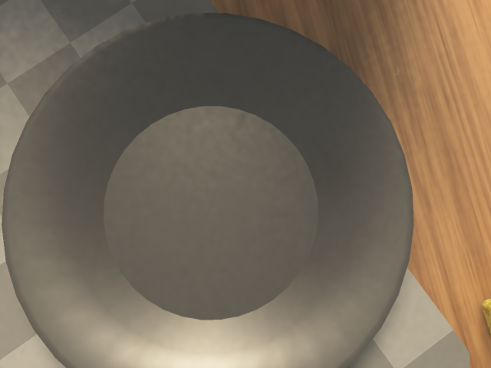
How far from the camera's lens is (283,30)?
20.6cm

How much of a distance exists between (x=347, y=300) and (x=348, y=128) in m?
0.070

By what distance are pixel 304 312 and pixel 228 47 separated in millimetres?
115

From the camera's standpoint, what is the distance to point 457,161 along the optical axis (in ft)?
0.729

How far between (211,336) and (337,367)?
51mm

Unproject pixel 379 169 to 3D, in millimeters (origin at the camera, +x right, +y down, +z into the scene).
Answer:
(55, -6, 203)

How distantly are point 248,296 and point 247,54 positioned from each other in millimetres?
102

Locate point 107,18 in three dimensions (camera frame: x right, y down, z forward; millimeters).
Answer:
(-63, -76, 227)

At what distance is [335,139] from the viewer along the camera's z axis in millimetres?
209

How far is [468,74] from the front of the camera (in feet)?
0.747

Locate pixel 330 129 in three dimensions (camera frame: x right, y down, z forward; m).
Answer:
(0.036, -0.023, 0.210)

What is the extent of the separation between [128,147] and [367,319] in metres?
0.122

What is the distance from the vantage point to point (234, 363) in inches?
7.71

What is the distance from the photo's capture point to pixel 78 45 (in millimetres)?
226

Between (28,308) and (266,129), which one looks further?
(266,129)

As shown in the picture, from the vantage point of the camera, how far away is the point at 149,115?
21.6 centimetres

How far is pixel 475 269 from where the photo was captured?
0.216m

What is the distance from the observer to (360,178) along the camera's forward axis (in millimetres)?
206

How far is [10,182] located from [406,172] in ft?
0.518
